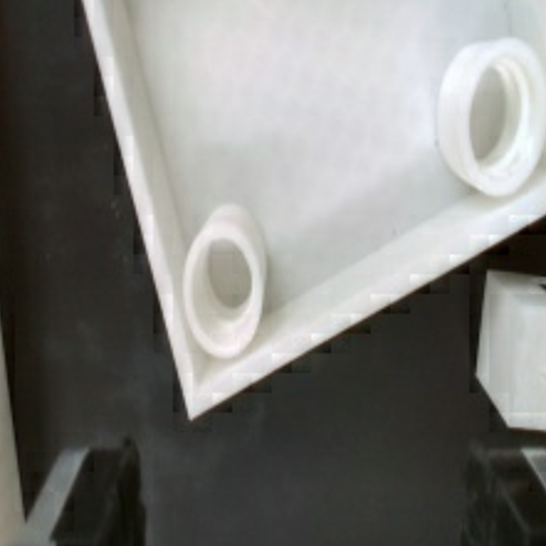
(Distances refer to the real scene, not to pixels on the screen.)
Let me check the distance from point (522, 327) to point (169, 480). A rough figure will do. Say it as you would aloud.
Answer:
seven inches
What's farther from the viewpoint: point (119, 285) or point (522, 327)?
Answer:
point (119, 285)
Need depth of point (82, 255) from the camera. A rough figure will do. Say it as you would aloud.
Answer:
seven inches
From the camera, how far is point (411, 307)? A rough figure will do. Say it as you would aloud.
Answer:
seven inches
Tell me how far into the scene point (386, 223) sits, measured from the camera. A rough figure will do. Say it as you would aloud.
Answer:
seven inches
